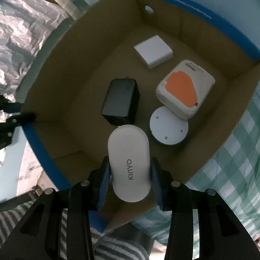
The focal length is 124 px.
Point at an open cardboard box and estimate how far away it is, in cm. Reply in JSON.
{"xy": [59, 84], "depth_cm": 18.1}
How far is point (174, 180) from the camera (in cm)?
7.9
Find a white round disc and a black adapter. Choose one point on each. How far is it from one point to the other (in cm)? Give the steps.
White round disc: at (168, 124), depth ≈ 16.4 cm
Black adapter: at (121, 101), depth ≈ 16.1 cm
Offset across the image ≈ 7.2 cm
Depth offset = 16.4 - 16.1 = 0.3 cm
Straight-line distance = sqrt(offset across the image^2 + depth offset^2) = sqrt(7.2^2 + 0.3^2) = 7.2 cm
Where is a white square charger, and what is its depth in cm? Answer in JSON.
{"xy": [152, 52], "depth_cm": 16.9}
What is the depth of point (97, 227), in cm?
11.9
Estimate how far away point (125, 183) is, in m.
0.102
